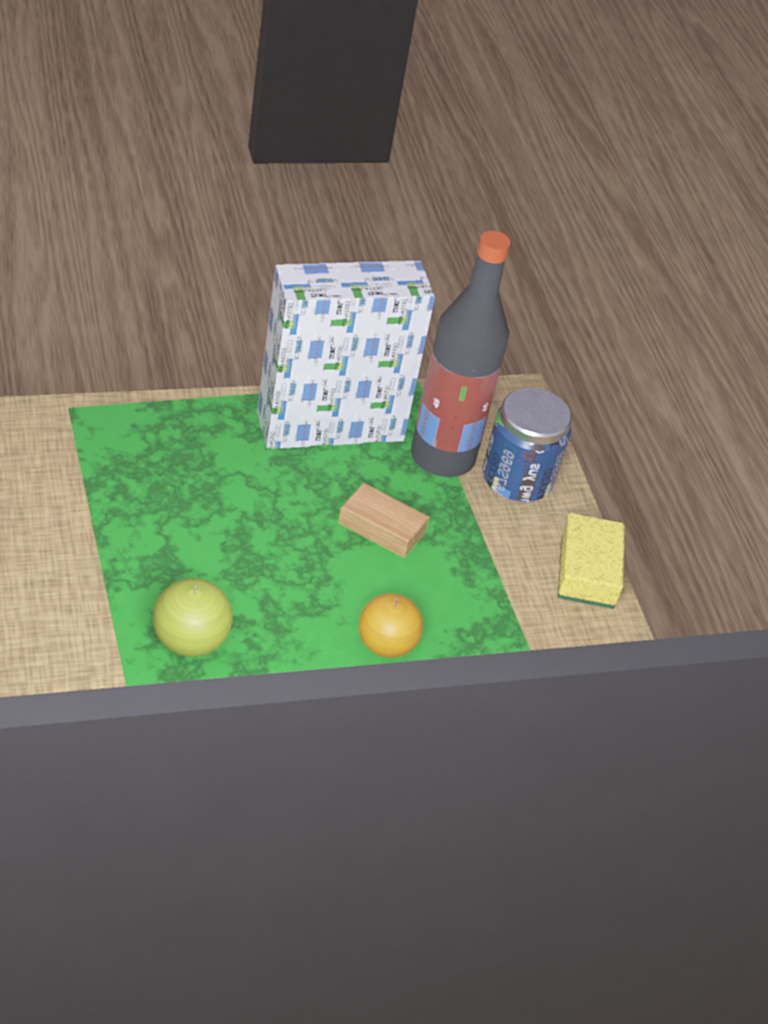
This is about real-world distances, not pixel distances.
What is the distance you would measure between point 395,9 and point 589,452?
38.33 inches

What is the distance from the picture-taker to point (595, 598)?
173.9 cm

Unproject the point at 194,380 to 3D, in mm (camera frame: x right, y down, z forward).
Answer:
(-336, -233, 2928)

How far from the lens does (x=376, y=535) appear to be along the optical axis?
1.752 meters

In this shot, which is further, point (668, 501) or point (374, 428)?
point (668, 501)

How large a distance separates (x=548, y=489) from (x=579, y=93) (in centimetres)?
218.3

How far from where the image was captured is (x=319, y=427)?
1.829 meters

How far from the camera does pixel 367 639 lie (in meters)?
1.627

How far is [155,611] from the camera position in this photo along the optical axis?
5.218 ft

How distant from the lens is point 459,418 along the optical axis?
178.2 cm

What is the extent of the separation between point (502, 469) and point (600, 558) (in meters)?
0.152

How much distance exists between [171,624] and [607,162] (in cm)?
232.0

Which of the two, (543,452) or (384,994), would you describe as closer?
(384,994)

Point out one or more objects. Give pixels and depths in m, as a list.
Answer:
- bottle (464, 368): 1.732 m
- sponge (591, 561): 1.741 m

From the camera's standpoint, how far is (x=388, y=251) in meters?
3.272

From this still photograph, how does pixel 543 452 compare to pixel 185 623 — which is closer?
pixel 185 623

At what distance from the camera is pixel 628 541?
9.221 feet

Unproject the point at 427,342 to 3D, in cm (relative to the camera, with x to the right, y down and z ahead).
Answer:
(8.2, -31.8, 309.6)
